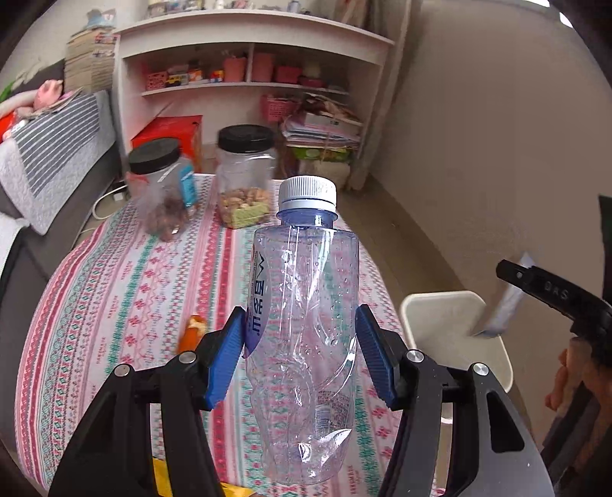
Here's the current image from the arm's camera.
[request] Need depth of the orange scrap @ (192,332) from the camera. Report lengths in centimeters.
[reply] 25.3 centimeters
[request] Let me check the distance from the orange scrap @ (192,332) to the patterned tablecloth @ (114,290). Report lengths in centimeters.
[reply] 17.0 centimeters
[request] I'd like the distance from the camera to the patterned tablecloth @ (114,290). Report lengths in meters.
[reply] 0.281 meters
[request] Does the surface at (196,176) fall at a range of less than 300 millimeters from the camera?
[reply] No
